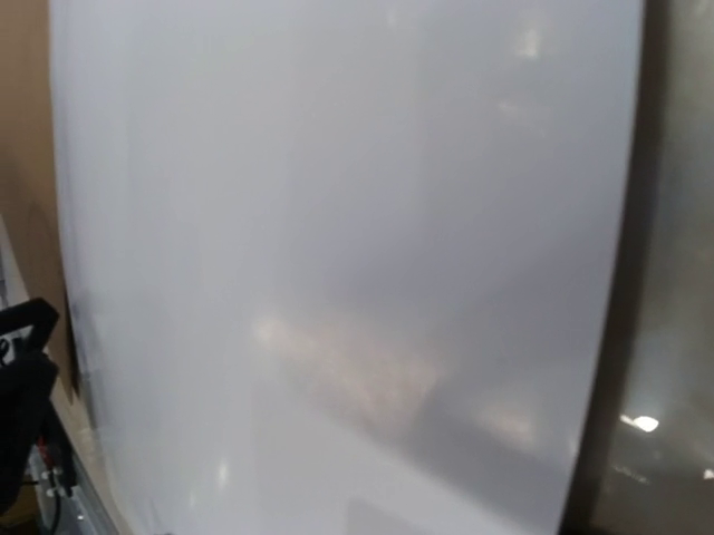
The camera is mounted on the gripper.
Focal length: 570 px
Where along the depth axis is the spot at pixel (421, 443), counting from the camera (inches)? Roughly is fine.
Roughly 5 inches.

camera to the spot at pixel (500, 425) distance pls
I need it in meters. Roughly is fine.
Roughly 0.10 meters from the viewpoint.

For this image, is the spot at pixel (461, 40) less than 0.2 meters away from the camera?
yes

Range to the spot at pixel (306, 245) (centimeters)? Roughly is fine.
Estimated at 14 centimeters.

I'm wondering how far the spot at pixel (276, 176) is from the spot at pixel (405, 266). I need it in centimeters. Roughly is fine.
Close to 5 centimeters.

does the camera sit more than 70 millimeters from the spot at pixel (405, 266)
yes

